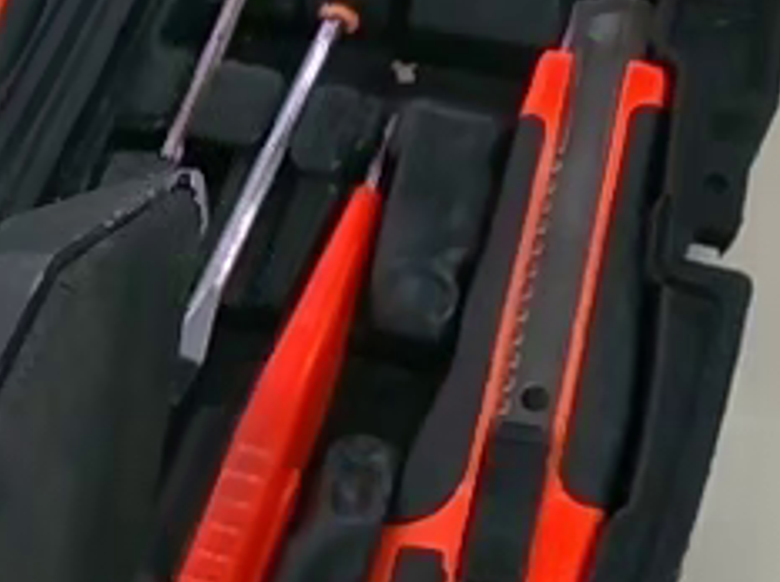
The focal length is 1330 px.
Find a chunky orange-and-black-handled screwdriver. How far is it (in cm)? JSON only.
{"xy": [510, 479], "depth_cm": 23.1}
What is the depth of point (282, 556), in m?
0.227
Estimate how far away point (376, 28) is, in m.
0.289
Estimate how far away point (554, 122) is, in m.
0.271
